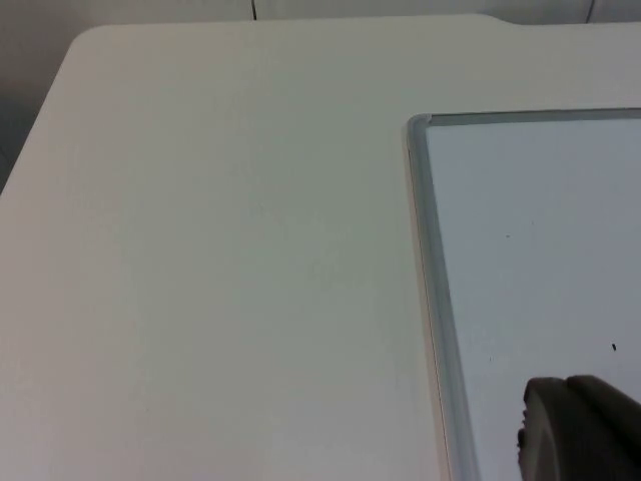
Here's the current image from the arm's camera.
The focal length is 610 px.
Q1. From the frame strip at (x=436, y=302), how far is pixel (x=102, y=301) (m)? Tell me briefly.
A1. Roughly 0.248 metres.

Q2. What's the distance to the frame strip at (x=436, y=302) from the camera position (m)? Tell me briefly.
A2. Around 0.453 metres.

Q3. When you look at this photo, can you tell me which of the two, pixel (x=9, y=250) or pixel (x=315, y=125), is positioned farther away from the camera that took it? Answer in a sentence.
A3. Pixel (x=315, y=125) is further.

Q4. At what distance from the camera does pixel (x=231, y=197) appear (m)? Tell me briefly.
A4. Approximately 0.534 metres.

Q5. Quick one: pixel (x=102, y=301) nearer the lens than pixel (x=110, y=26)? True or false?
A5. True.

Q6. Can you tell how far pixel (x=227, y=253) is from the camera (m)? Tell me briefly.
A6. Looks like 0.492 metres.

Q7. From the viewpoint of this shot, is pixel (x=253, y=163) under 1 metre away? True or false?
A7. True.

Q8. Can you estimate how far pixel (x=253, y=163) is from pixel (x=315, y=125) (m)? Tell me briefly.
A8. roughly 0.079 metres

